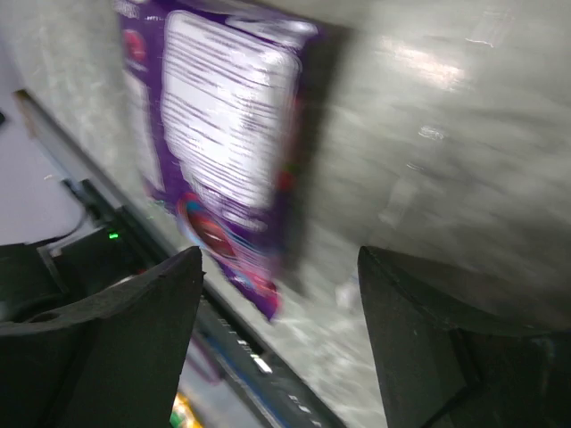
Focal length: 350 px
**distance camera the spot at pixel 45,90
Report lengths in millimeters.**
390

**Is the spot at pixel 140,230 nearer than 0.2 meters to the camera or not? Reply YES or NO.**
NO

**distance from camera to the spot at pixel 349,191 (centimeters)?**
14.1

